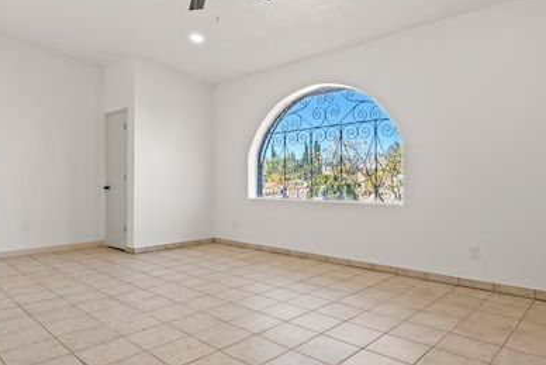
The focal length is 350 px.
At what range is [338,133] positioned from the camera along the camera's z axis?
5183 mm

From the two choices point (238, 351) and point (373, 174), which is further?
point (373, 174)

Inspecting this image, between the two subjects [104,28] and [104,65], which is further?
[104,65]

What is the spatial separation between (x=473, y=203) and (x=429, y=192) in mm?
461

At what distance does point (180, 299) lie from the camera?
10.6 feet

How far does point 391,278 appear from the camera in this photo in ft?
13.2

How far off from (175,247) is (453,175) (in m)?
4.31

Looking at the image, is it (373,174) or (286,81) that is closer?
(373,174)

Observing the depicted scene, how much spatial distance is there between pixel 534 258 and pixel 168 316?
11.2 feet

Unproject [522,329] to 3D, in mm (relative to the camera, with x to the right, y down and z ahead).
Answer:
(1897, 1115, 2582)

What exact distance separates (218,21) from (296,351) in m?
3.67

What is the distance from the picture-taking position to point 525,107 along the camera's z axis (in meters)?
3.40

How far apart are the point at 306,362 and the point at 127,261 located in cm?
349

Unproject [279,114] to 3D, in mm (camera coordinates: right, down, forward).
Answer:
(115, -1127, 5928)

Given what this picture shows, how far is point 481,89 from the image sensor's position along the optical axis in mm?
3657

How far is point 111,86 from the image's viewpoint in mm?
5824

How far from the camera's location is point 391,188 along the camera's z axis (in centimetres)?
451

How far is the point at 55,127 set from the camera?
5.44m

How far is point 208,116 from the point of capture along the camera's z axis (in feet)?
21.5

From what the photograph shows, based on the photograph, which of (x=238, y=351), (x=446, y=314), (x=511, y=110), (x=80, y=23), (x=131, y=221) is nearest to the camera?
(x=238, y=351)

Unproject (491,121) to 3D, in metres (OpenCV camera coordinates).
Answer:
(2.26, -0.62, 3.59)

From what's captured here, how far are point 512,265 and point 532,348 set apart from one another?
4.43 ft

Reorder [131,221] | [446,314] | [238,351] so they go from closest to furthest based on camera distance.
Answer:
[238,351], [446,314], [131,221]
